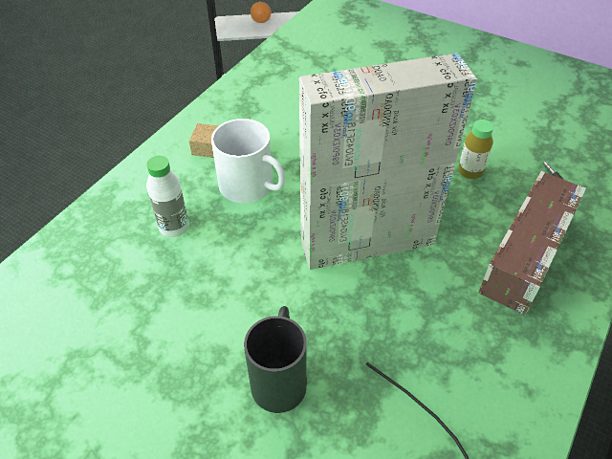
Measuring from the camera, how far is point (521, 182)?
970 millimetres

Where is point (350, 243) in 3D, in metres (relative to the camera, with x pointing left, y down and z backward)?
(-0.062, 0.019, -0.831)

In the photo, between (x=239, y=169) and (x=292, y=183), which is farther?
(x=292, y=183)

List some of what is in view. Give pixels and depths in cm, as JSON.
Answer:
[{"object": "box", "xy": [379, 155], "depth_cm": 71.4}]

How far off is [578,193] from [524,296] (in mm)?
193

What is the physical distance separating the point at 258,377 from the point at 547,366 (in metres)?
0.37

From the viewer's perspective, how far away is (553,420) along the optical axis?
709 mm

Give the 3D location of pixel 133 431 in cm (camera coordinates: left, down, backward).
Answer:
(20.4, 23.9, -70.1)

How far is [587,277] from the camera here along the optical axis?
2.773 ft

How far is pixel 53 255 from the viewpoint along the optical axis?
2.863 feet

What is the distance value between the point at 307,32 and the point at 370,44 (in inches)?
5.44

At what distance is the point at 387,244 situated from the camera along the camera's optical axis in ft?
2.80

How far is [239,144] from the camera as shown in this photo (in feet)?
3.15

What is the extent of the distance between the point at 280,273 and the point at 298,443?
245 mm

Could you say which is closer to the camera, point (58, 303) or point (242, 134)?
point (58, 303)

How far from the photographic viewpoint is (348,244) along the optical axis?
0.83 meters

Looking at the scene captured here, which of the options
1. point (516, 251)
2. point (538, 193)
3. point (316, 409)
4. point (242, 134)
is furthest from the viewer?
point (242, 134)

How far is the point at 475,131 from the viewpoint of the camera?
3.006 feet
